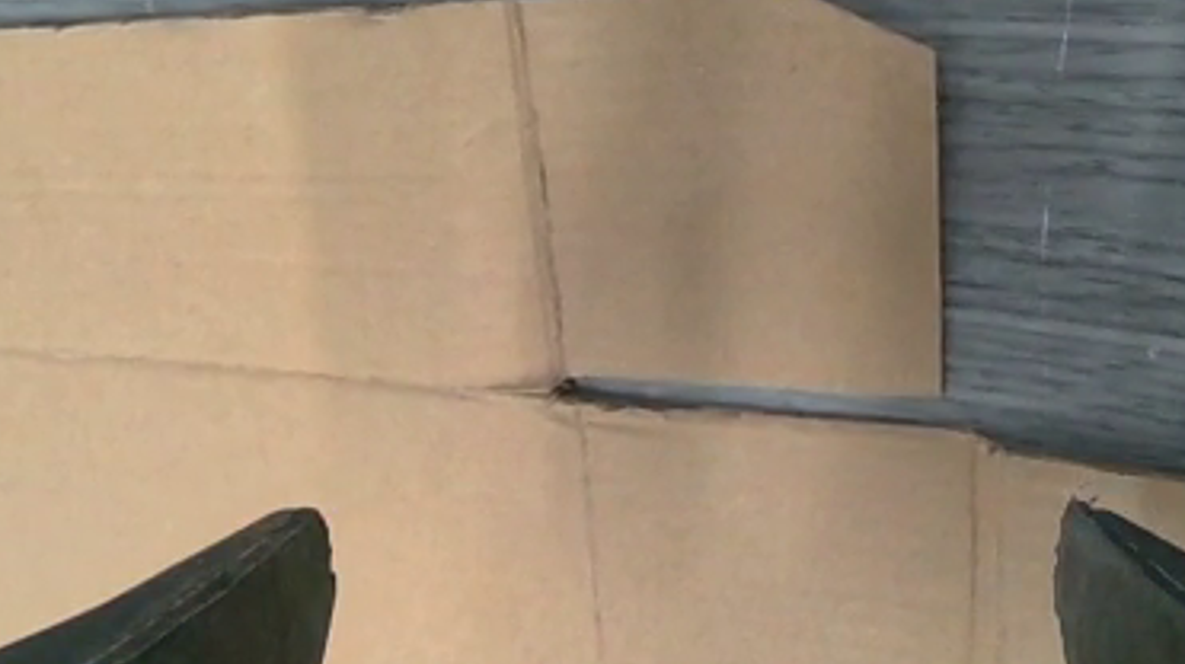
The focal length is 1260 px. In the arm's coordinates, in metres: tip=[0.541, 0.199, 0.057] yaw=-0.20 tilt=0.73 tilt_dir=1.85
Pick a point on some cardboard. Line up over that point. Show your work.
Cardboard: pixel (59, 304)
Spot straight below the gripper: (779, 442)
Error right in the image ≈ -0.143 m
Error up in the image ≈ 0.011 m
Image right, in the arm's axes = (cos(yaw), sin(yaw)) = (cos(-0.20), sin(-0.20)) = (0.980, -0.199)
Image up, in the arm's axes = (-sin(yaw), cos(yaw)) = (0.199, 0.980)
Move = error right · image right + error up · image up = -0.143 · (0.980, -0.199) + 0.011 · (0.199, 0.980) = (-0.138, 0.039) m
Target = tip + move = (0.541, 0.199) + (-0.138, 0.039) = (0.403, 0.238) m
Distance to move = √((-0.138)² + 0.039²) = 0.143 m
Lined up already (within 0.02 m)? 0.143 ≥ 0.02, so no
